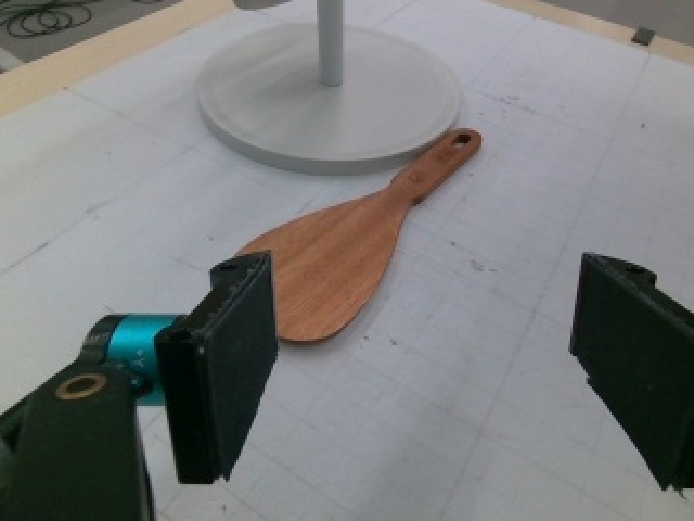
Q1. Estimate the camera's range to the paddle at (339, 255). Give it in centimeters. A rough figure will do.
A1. Estimated at 27 cm.

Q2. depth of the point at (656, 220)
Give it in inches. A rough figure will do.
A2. That's 12 in.

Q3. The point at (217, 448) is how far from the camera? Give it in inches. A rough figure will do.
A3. About 3 in.

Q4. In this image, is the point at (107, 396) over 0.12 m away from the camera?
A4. no

